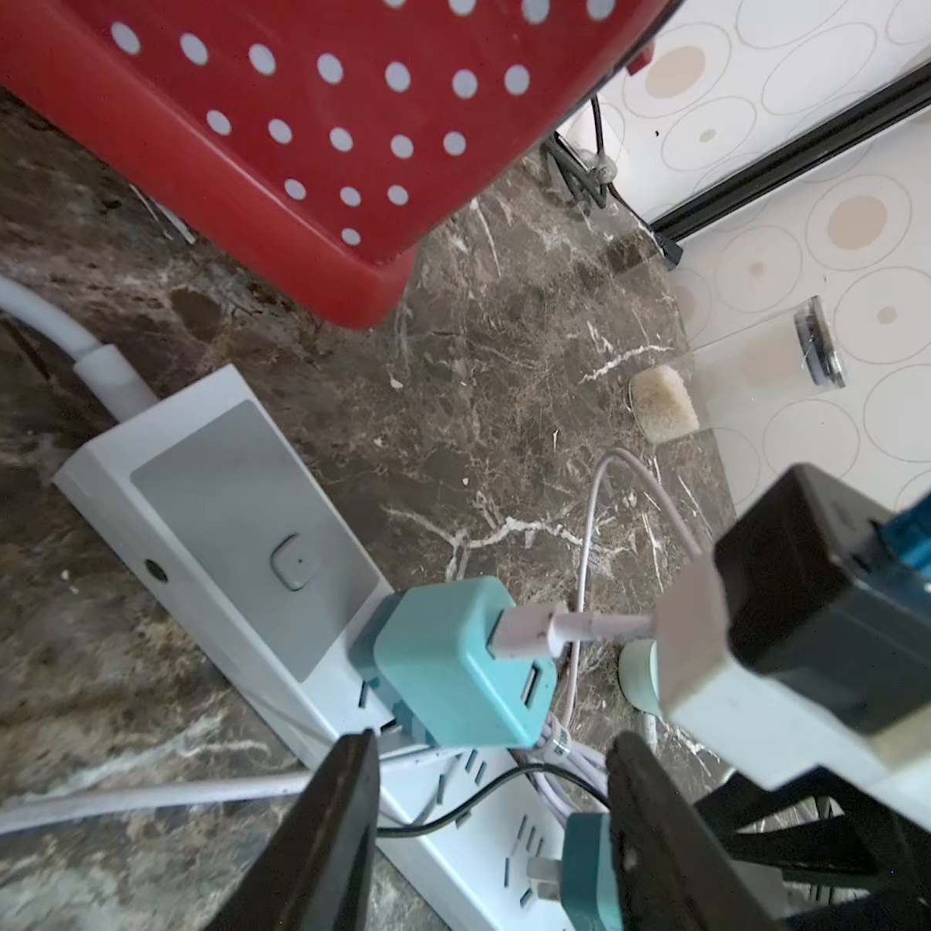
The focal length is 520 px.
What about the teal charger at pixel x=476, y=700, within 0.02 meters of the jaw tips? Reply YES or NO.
NO
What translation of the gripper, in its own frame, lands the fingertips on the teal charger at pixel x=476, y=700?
left by 0.003 meters, down by 0.023 meters, forward by 0.032 meters
